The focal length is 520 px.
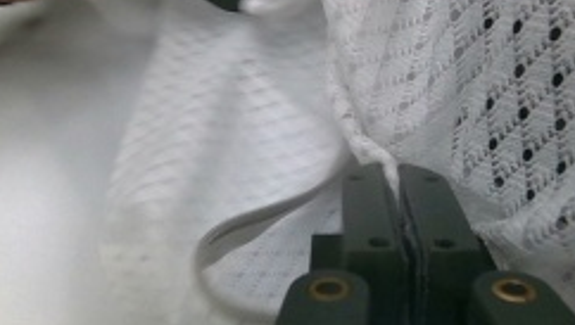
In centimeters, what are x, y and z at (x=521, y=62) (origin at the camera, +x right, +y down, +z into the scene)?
(4.9, -2.1, 10.4)

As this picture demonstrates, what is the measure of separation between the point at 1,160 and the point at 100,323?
10.2 cm

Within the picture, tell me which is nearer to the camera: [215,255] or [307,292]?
[307,292]

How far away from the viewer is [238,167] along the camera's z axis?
182mm

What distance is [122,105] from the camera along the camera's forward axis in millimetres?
218

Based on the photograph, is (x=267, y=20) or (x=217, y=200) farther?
(x=267, y=20)

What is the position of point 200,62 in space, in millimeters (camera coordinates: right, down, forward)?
(-33, -39, 210)

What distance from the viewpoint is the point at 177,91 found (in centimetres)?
20.5

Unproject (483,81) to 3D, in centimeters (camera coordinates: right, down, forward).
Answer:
(4.6, -1.9, 11.6)

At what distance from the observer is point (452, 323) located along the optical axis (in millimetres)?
75

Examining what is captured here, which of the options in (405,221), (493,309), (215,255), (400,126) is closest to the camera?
(493,309)

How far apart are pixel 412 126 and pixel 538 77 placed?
0.038m

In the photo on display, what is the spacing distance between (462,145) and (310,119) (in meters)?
0.067

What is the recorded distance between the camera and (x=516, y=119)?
10.8cm

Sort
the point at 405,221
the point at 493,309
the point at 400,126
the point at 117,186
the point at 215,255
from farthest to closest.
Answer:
the point at 117,186, the point at 215,255, the point at 400,126, the point at 405,221, the point at 493,309

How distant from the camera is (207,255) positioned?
165 millimetres

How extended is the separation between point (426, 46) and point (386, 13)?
0.017 meters

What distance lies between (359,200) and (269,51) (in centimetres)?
12.1

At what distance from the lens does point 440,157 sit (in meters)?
0.131

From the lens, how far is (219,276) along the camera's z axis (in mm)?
158

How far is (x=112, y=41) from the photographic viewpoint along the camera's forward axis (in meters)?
0.243

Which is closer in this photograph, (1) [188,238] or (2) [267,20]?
(1) [188,238]

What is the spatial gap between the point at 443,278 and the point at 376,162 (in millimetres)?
51
